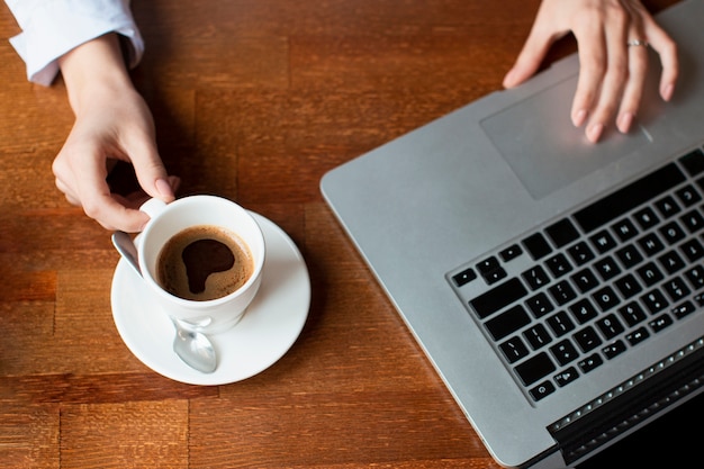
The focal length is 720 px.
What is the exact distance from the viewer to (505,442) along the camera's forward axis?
63 centimetres

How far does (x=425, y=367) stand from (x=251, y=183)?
26cm

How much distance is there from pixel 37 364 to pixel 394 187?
0.37 m

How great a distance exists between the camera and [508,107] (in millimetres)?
775

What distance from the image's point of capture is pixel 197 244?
629mm

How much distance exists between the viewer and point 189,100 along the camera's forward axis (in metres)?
0.77

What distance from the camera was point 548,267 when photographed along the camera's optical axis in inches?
27.2

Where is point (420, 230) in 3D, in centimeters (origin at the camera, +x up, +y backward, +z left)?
(0, -71, -7)

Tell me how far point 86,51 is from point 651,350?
0.63m

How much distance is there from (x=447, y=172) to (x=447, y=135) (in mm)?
45

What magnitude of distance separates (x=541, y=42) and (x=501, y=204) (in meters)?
0.22

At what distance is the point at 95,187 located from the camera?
66 centimetres

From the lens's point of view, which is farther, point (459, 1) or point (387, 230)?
point (459, 1)

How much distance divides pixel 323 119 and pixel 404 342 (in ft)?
0.84

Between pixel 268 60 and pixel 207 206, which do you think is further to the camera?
pixel 268 60

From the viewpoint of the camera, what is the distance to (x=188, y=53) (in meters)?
0.79

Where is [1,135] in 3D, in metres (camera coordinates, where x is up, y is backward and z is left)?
(0.10, -0.73, 0.36)

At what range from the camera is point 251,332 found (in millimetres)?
654

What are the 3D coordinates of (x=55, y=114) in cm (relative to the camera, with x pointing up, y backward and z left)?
(13, -74, 31)

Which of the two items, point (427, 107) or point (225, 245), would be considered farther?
point (427, 107)

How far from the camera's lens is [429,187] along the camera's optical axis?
73cm
